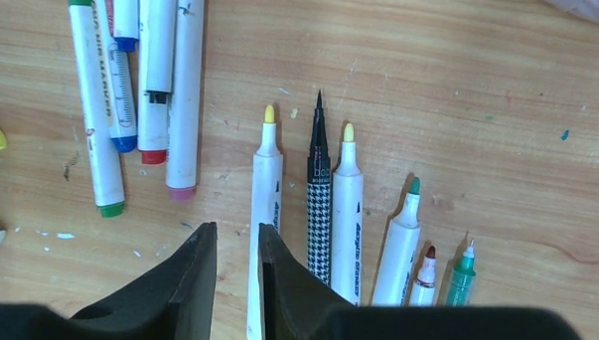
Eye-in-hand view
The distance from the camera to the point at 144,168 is 7.5in.
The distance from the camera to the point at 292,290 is 3.4in.
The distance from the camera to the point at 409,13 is 6.9in.
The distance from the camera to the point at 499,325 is 1.4in.
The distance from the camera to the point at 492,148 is 7.1in.
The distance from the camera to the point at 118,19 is 6.6in.
